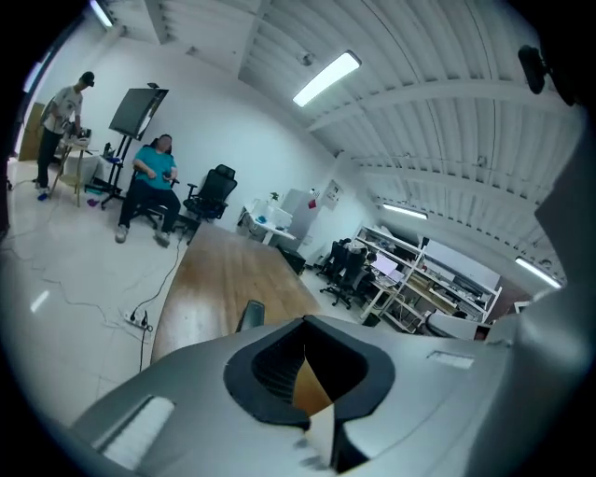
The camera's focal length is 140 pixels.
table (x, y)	(222, 271)
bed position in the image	can't see any bed
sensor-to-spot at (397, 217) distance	3.35 m
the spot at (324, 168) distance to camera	2.62 m
